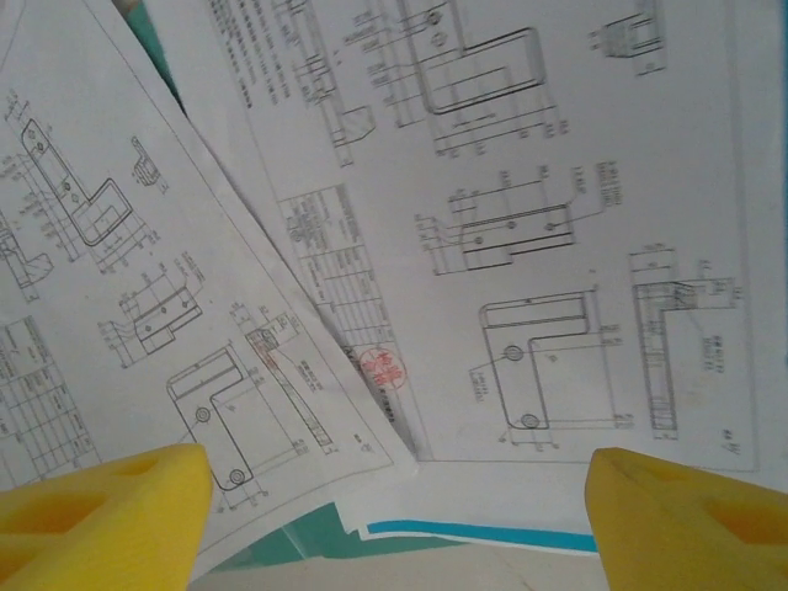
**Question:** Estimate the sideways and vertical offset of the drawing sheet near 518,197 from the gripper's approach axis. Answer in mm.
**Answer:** Move the gripper 45mm to the right and 24mm up.

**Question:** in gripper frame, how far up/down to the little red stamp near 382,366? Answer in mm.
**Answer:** Go 66mm down.

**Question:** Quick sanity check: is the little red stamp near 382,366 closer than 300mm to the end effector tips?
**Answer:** yep

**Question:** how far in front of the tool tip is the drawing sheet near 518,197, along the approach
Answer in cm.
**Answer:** Around 10.9cm to go.

